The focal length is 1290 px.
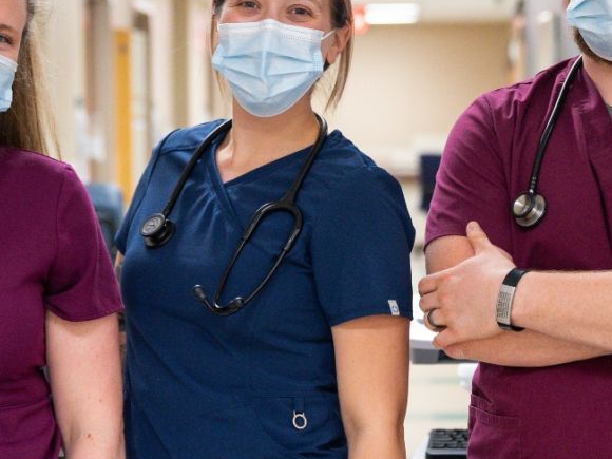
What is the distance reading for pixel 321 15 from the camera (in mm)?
1656

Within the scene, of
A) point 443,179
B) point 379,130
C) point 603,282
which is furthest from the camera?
point 379,130

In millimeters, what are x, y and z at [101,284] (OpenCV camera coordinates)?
(-233, 63, 1490)

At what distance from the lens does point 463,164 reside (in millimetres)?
1630

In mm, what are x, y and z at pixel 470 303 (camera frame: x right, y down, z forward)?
(193, 87, 1508)

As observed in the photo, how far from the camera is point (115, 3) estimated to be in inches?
422

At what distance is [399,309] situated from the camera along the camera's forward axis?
1.50m

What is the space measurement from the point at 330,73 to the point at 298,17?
0.43 ft

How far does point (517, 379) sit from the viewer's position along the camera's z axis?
1.50 metres

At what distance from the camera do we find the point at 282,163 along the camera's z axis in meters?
1.61

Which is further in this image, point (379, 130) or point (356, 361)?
point (379, 130)

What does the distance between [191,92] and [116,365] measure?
42.2 ft

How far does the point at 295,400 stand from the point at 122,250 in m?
0.33

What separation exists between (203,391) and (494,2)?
1450 cm

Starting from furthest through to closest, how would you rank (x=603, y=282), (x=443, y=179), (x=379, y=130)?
(x=379, y=130) > (x=443, y=179) > (x=603, y=282)

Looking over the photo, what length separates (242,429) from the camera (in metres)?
1.50

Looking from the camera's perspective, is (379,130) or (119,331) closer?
(119,331)

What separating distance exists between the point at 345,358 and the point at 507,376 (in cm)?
20

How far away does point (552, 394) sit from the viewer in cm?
148

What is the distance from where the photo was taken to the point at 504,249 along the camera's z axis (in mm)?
1599

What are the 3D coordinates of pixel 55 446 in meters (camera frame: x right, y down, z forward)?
(-0.29, 0.25, 1.49)

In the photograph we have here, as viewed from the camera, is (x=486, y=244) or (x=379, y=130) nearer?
(x=486, y=244)

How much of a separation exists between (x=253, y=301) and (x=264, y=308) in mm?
15
